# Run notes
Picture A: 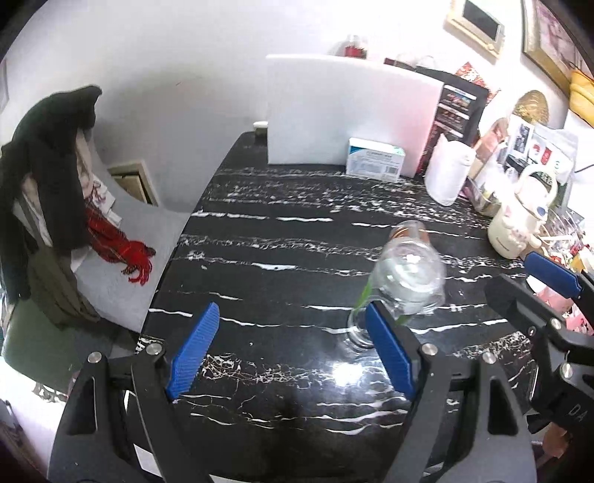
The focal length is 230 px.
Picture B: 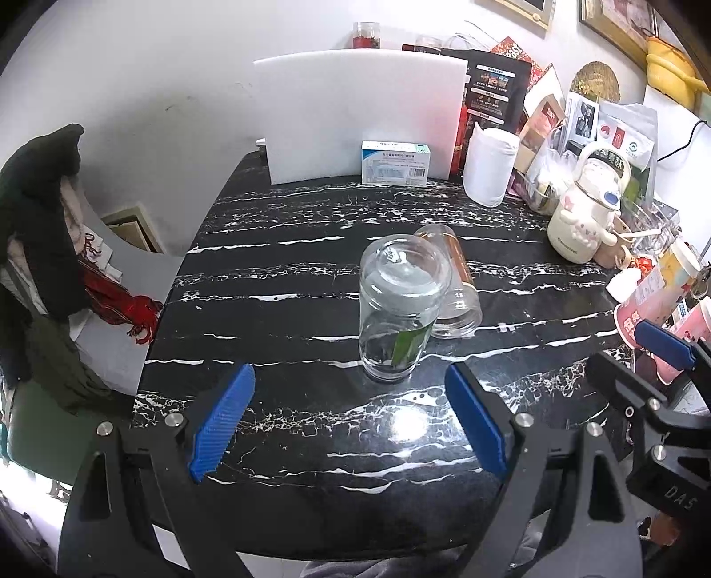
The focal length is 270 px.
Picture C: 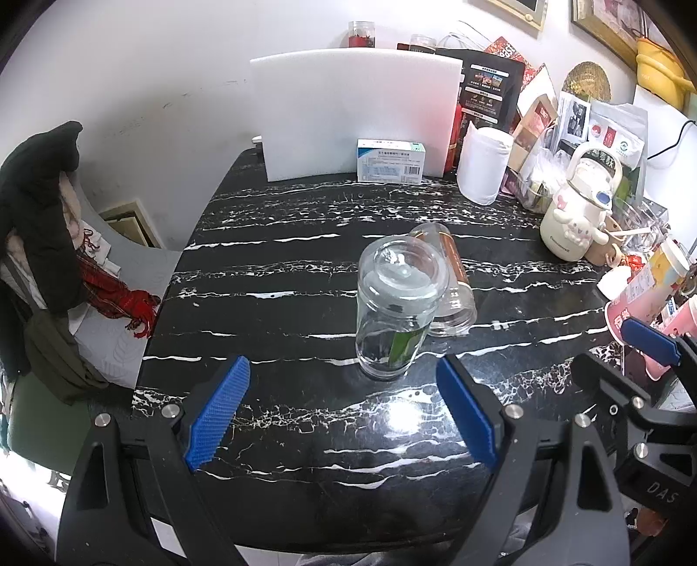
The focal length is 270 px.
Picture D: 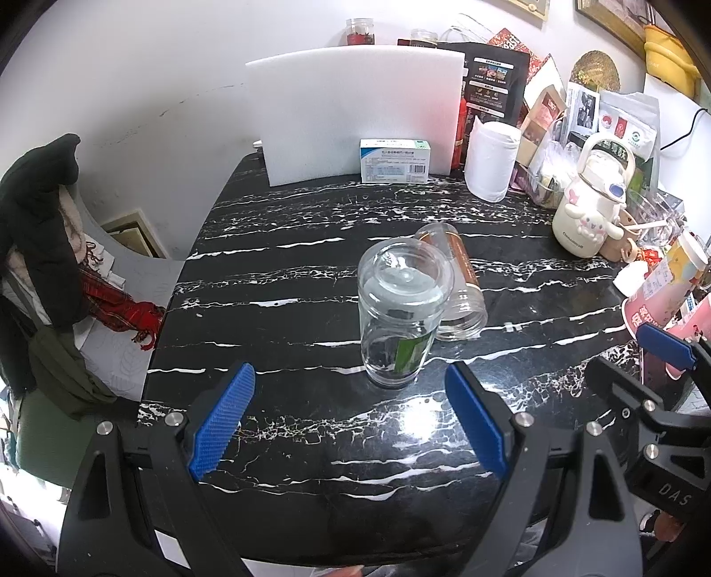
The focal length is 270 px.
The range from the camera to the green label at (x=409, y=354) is 186 millimeters.
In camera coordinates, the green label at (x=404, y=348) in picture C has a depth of 190 millimeters.
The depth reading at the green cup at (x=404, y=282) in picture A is 152 millimeters.
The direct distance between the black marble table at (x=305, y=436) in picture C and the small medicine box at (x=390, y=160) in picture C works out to 439 millimeters.
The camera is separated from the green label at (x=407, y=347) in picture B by 193 millimeters.
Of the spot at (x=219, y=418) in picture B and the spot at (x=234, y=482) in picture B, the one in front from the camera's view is the spot at (x=219, y=418) in picture B.
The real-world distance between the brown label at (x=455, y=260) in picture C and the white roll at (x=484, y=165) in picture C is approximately 248 millimeters.
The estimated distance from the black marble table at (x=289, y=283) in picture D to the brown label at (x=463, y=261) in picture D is 204 millimeters.
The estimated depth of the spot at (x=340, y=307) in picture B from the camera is 309 millimeters.
